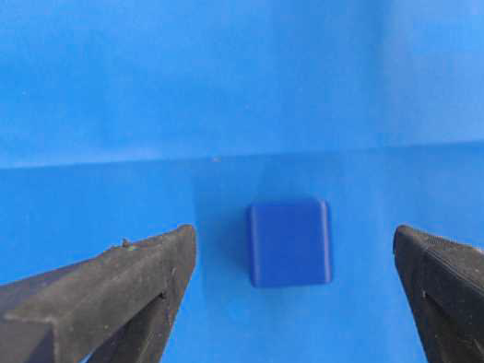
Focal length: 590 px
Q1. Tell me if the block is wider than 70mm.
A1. No.

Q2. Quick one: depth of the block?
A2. From the viewpoint of this photo, the block is 280mm away.

